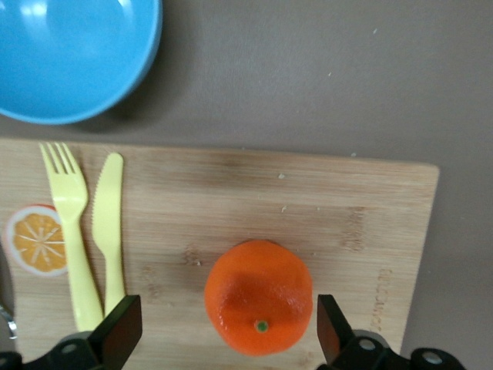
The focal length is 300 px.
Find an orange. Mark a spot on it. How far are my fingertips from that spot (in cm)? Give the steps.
Where the fingertips would meet: at (230, 301), depth: about 16.4 cm
Orange: at (258, 297), depth: about 18.0 cm
Forward = object depth - fingertip depth = 18.0 - 16.4 = 1.6 cm
Right of the fingertips: about 1.6 cm
Down from the fingertips: about 0.4 cm
Straight-line distance = sqrt(forward^2 + right^2 + down^2) = sqrt(1.6^2 + 1.6^2 + 0.4^2) = 2.3 cm
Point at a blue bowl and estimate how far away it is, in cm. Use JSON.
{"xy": [68, 54], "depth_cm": 19.6}
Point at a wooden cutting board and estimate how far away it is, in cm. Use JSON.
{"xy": [362, 216], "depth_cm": 22.4}
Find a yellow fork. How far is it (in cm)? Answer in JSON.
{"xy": [68, 223], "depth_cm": 21.9}
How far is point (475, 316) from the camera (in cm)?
25.8
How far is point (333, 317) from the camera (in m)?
0.12
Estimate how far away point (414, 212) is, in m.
0.22
